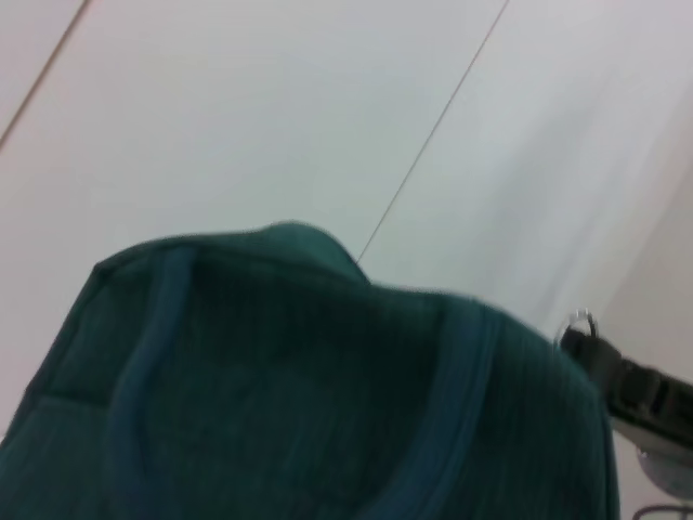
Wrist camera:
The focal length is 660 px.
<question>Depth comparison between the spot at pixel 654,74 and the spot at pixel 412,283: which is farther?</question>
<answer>The spot at pixel 654,74</answer>
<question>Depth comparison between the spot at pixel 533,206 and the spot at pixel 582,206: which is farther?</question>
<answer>The spot at pixel 582,206</answer>
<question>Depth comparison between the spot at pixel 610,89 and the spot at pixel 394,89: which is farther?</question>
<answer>The spot at pixel 610,89</answer>
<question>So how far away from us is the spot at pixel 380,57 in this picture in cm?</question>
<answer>55.0 cm</answer>
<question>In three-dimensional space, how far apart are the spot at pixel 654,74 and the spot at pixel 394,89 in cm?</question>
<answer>67.8 cm</answer>
